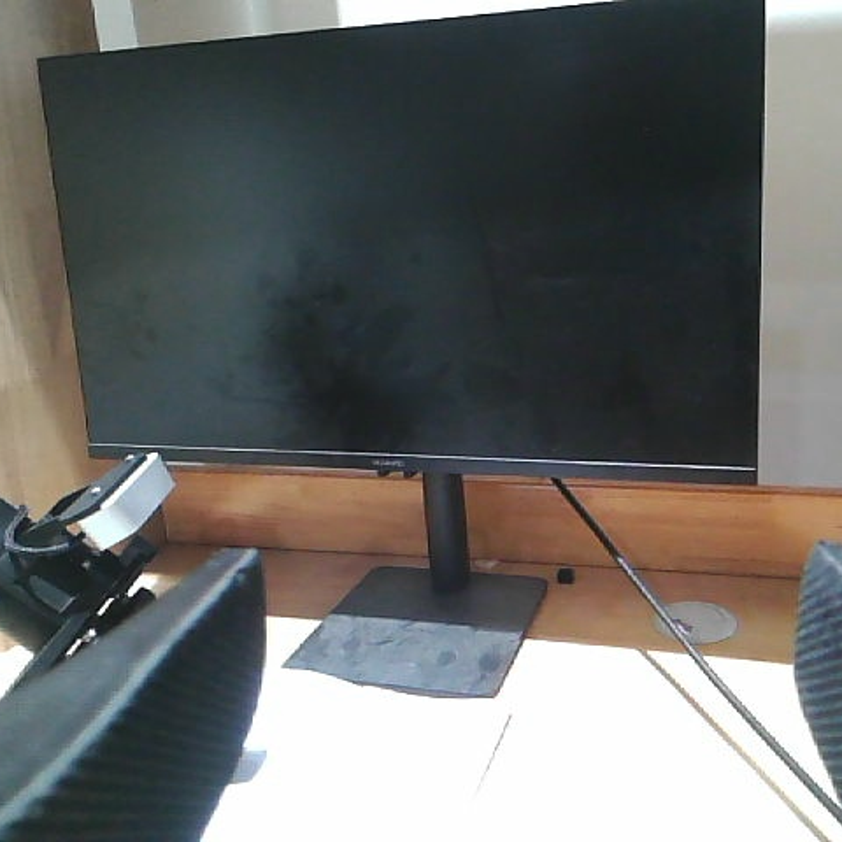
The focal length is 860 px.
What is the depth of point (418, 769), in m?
0.562
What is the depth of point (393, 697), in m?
0.638
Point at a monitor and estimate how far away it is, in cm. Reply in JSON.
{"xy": [413, 246], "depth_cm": 62.3}
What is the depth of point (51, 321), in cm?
77.1
